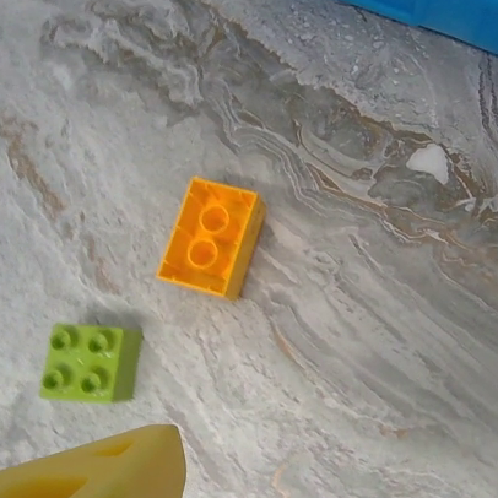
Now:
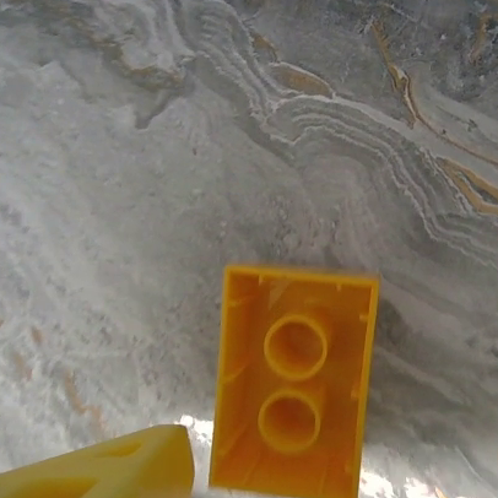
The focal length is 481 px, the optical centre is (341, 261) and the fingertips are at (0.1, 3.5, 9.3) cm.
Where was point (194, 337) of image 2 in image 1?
[166, 230]
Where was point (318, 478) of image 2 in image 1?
[209, 282]
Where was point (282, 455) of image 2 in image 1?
[195, 269]
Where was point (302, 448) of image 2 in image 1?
[205, 267]
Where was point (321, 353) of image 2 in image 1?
[225, 222]
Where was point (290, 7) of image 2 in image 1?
[253, 88]
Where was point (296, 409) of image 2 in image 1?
[207, 248]
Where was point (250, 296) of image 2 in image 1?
[199, 193]
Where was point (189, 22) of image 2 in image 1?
[204, 86]
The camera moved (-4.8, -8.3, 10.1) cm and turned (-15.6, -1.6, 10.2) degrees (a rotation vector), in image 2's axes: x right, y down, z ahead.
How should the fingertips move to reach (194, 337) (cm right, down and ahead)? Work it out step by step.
Match in image 1: (166, 230)
Lens distortion: small
Without the rotation = (166, 230) rotated by (15.6, 1.6, -10.2) degrees = (158, 127)
Parallax in y = 127 - 337 = -210 px
Pixels from centre = 127 - 261 = -134 px
Depth = (focal length * move down - pixels from centre * move ahead) / parallax = (481 * (-8.3) - (-134) * 10.1) / (-210) = (-3992.3 - (-1353.4)) / (-210) = -2638.9 / (-210) = 12.6 cm
Right of the camera = (x - centre x) * depth / focal length = (194 - 341) * 12.6 / 481 = -3.9 cm
Down from the camera = (y - centre y) * depth / focal length = (337 - 261) * 12.6 / 481 = 2.0 cm
Offset = (right, down, depth) - fingertips = (-3.9, 2.0, 12.6) - (0.1, 3.5, 9.3) = (-4.0, -1.5, 3.3) cm
Between the fingers? no
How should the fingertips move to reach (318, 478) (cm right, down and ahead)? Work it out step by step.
Match in image 1: (209, 282)
Lens distortion: small
Without the rotation = (209, 282) rotated by (15.6, 1.6, -10.2) degrees = (215, 173)
Parallax in y = 173 - 478 = -305 px
Pixels from centre = 173 - 261 = -88 px
Depth = (focal length * move down - pixels from centre * move ahead) / parallax = (481 * (-8.3) - (-88) * 10.1) / (-305) = (-3992.3 - (-888.8)) / (-305) = -3103.5 / (-305) = 10.2 cm
Right of the camera = (x - centre x) * depth / focal length = (318 - 341) * 10.2 / 481 = -0.5 cm
Down from the camera = (y - centre y) * depth / focal length = (478 - 261) * 10.2 / 481 = 4.6 cm
Offset = (right, down, depth) - fingertips = (-0.5, 4.6, 10.2) - (0.1, 3.5, 9.3) = (-0.6, 1.1, 0.9) cm
Between the fingers? maybe
